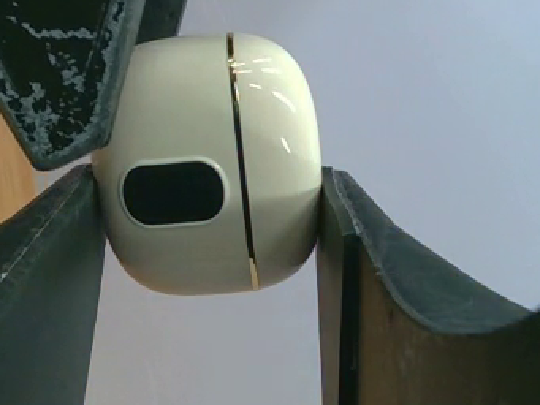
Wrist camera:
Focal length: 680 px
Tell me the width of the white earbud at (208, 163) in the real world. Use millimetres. Something like 42 millimetres.
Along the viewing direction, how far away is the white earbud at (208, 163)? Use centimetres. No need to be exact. It's roughly 12 centimetres from the lens.
